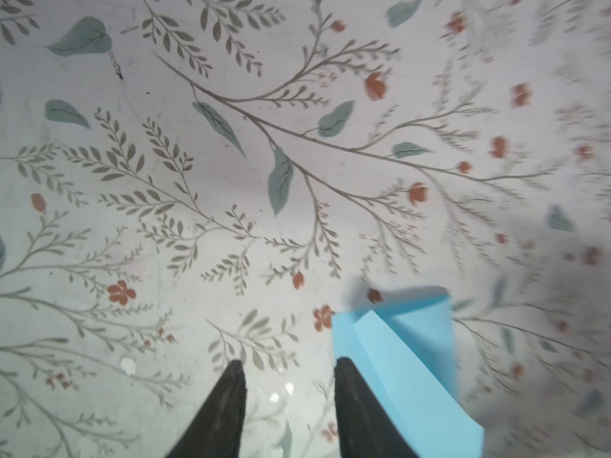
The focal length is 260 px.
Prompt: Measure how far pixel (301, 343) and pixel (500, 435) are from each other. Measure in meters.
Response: Best guess: 0.190 meters.

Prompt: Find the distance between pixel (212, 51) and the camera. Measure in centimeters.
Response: The depth is 14.9 centimeters.

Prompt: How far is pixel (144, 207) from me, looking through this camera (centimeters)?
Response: 14.7 centimeters from the camera.

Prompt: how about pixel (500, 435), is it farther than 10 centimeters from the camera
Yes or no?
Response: Yes

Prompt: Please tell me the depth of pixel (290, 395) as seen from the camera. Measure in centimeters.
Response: It's about 17.6 centimeters away.

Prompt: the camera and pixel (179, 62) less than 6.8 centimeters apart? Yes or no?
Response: No

